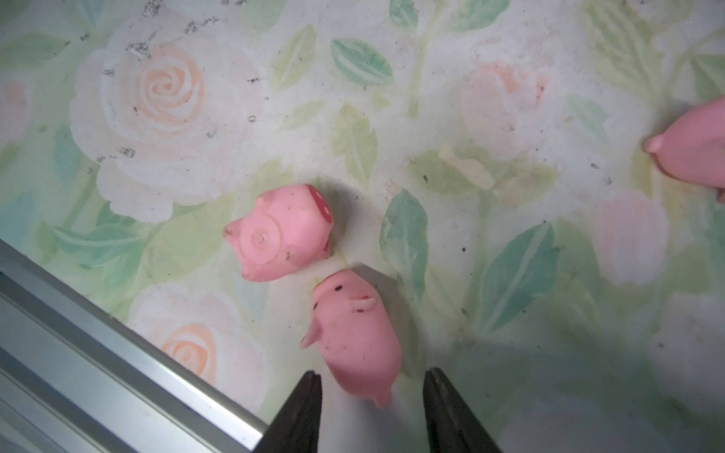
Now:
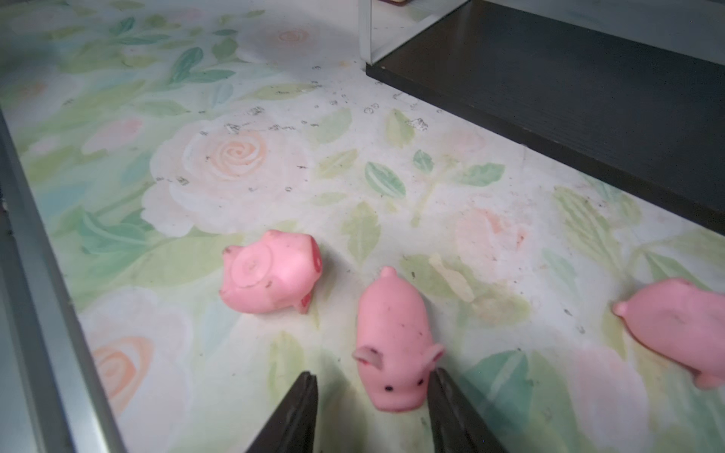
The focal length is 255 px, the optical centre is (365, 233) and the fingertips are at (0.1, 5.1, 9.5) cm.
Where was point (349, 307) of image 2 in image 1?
[370, 234]
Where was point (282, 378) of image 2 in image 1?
[331, 315]
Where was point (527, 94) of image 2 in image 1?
out of view
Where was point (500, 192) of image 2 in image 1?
[511, 27]
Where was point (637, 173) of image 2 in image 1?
out of view
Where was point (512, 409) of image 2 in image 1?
[541, 277]
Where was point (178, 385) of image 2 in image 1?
[247, 349]
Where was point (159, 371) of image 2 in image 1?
[225, 344]
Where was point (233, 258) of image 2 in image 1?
[238, 237]
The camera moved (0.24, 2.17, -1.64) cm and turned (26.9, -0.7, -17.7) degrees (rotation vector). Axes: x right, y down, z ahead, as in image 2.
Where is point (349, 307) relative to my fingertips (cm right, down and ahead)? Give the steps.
In image 1: (370, 234)
Lens distortion: small, but non-square pixels can throw off triangulation
Depth by eye: about 12.3 cm
Right of the camera: about -0.7 cm
Down from the camera: about 3.3 cm
Offset = (right, down, depth) - fingertips = (-0.7, 3.3, 12.3) - (0.1, 5.1, 9.5) = (-0.8, -1.8, 2.8) cm
Between the fingers? no
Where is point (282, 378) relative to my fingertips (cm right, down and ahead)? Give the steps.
In image 1: (331, 315)
Lens distortion: small
With the camera's turn undone = (331, 315) rotated by (-26.9, 0.7, 17.7) degrees = (271, 461)
Shift in y = 461 - 378 = 83 px
Pixels from centre = 461 - 233 = 228 px
Depth = (focal length * move down - pixels from centre * move ahead) / shift = (255 * 2.17 - 228 * (-1.64)) / 83 = (553.35 - (-373.92)) / 83 = 927.27 / 83 = 11.2 cm
Right of the camera: about -3.6 cm
Down from the camera: about 5.9 cm
Offset = (right, down, depth) - fingertips = (-3.6, 5.9, 11.2) - (0.1, 5.1, 9.5) = (-3.7, 0.8, 1.7) cm
Between the fingers? maybe
